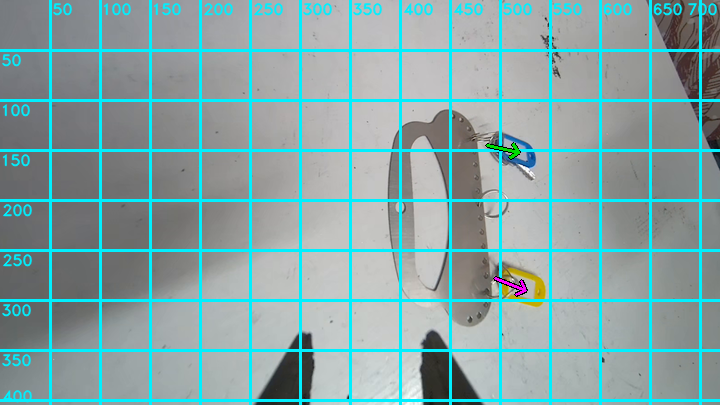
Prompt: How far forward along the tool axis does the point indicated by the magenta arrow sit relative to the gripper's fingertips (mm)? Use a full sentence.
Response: The approach depth from the fingertips to the point indicated by the magenta arrow is about 115 millimetres.

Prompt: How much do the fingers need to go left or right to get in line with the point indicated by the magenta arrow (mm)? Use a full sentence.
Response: The horizontal offset in the image from the tool tip to the point indicated by the magenta arrow is 128 millimetres to the right.

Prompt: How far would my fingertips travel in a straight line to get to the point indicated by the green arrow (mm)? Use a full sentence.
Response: The point indicated by the green arrow is located 236 millimetres from the end effector's fingertips.

